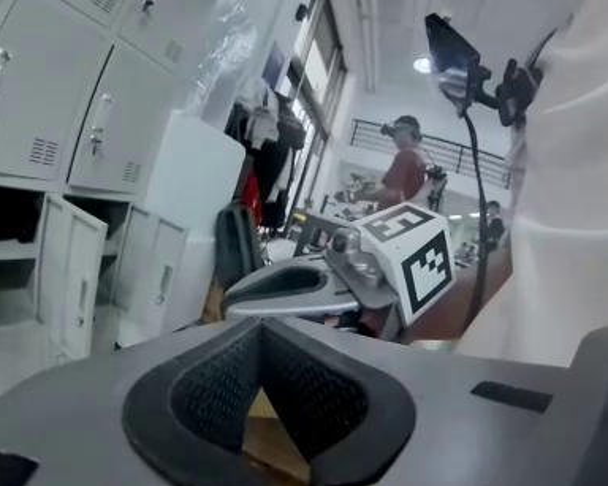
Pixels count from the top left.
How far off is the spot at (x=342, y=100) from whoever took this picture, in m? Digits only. 5.499
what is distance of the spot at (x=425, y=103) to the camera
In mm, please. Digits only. 5283
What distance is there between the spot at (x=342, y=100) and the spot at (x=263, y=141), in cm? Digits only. 504.9
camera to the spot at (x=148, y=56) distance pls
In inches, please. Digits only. 19.4
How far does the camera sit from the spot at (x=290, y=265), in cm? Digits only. 22.8
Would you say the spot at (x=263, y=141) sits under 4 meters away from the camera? yep
